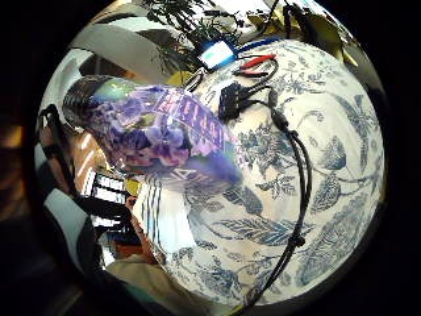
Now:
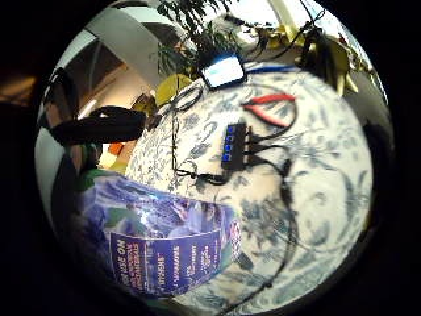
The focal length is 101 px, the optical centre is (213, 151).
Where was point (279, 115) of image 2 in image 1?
[264, 70]
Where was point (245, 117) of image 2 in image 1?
[236, 80]
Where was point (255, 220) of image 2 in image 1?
[254, 148]
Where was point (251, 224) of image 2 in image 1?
[251, 152]
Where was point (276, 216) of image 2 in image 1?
[274, 138]
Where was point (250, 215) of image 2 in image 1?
[248, 144]
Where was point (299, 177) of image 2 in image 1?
[287, 102]
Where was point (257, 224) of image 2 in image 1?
[256, 151]
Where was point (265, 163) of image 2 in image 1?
[255, 103]
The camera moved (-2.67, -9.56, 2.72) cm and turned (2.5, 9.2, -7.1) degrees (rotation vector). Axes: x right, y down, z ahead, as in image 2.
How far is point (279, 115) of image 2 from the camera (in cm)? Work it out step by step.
Same point in image 1: (264, 70)
Lens distortion: too large to triangulate
Depth: about 18.5 cm
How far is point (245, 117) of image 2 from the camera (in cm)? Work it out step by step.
Same point in image 1: (236, 80)
Lens distortion: too large to triangulate
Depth: about 22.2 cm
